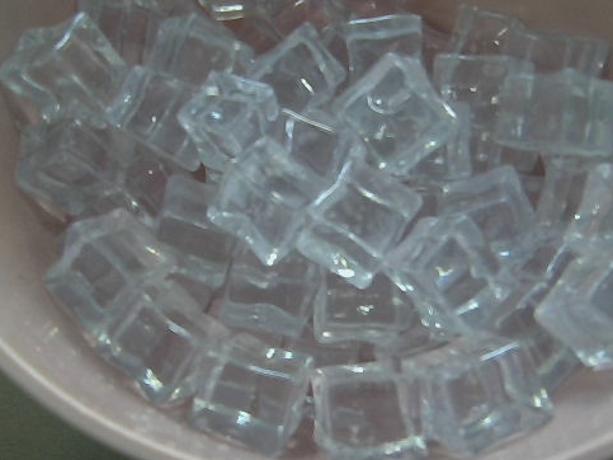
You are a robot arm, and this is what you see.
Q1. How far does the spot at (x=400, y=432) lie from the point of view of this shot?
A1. Roughly 0.144 metres

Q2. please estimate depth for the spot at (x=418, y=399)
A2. Roughly 0.144 metres

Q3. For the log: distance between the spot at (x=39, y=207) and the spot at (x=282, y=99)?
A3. Roughly 0.077 metres

